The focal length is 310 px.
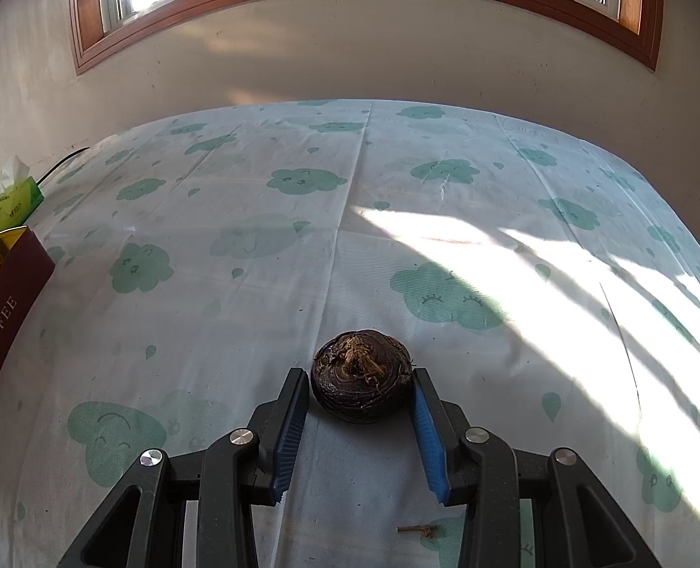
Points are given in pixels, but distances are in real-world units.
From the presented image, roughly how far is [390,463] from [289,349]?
0.222ft

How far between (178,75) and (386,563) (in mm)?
899

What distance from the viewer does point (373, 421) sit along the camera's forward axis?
105mm

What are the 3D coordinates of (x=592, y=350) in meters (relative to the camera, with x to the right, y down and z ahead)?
(0.133, 0.034, 0.129)

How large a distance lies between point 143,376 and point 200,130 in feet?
1.227

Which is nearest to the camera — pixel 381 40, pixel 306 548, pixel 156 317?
pixel 306 548

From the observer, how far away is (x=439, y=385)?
0.407 feet

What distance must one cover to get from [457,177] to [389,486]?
236 mm

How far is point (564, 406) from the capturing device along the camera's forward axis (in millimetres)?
111

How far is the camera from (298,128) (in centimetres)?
33.0

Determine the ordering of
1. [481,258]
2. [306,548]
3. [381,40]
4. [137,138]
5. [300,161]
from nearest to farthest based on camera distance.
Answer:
[306,548] < [481,258] < [300,161] < [137,138] < [381,40]

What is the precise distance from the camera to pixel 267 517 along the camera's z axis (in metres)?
0.088

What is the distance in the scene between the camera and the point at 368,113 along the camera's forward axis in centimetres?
36.2

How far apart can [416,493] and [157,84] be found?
3.063ft

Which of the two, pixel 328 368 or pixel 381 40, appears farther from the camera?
pixel 381 40

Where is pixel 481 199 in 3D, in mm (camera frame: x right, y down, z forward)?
(102, -67, 220)

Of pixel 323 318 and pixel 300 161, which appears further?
pixel 300 161

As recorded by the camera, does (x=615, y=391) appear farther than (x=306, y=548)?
Yes

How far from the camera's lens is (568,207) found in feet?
0.729

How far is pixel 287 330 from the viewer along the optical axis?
145 mm

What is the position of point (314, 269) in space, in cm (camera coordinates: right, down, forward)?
(-2.0, -0.8, 17.2)

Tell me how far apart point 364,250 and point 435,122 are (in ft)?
0.871

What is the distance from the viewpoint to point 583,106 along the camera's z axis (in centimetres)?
44.3
